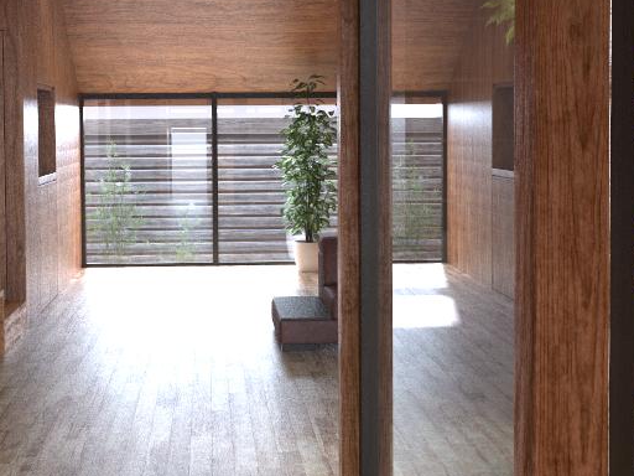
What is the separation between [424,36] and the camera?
2578 millimetres

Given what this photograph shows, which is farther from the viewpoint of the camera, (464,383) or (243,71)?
(243,71)

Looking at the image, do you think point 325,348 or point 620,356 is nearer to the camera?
point 620,356

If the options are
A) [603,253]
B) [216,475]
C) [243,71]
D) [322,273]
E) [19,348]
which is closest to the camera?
[603,253]

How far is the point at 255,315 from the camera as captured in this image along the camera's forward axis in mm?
7280

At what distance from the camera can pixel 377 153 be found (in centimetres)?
333

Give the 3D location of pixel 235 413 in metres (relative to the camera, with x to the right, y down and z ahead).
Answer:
(-0.35, 0.76, 4.81)

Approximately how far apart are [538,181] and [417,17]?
4.20 feet

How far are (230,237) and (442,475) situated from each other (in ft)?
24.6

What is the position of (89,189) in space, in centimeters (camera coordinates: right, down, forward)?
(-203, -44, 973)

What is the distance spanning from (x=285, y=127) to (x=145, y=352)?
13.6ft

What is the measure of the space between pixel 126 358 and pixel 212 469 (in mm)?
1998

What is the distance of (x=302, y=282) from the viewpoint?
884cm

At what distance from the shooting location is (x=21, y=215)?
264 inches

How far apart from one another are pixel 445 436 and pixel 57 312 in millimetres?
5321

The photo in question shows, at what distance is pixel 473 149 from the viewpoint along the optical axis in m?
2.13

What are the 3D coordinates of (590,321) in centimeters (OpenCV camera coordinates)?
(36, 11, 148)

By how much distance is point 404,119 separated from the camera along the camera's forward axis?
2858mm

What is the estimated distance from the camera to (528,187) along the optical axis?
1487 mm

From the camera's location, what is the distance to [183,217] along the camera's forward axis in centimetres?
983

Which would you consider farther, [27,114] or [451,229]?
[27,114]

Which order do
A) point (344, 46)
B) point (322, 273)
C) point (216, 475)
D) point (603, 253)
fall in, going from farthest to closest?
point (322, 273)
point (216, 475)
point (344, 46)
point (603, 253)

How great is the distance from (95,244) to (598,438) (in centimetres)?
861
